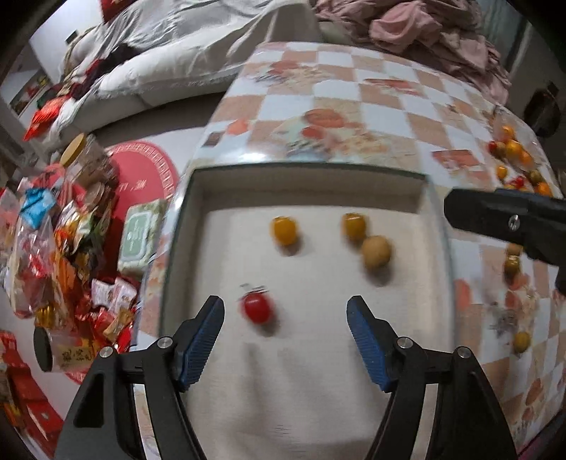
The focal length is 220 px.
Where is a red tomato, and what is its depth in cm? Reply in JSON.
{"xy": [256, 305], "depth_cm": 13.9}
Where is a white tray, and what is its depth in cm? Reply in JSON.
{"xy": [293, 392], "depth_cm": 13.2}
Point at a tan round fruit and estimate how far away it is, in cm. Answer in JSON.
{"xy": [376, 248], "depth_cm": 14.5}
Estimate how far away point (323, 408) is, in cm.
12.5
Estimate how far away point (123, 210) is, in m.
0.441
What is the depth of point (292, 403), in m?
0.128
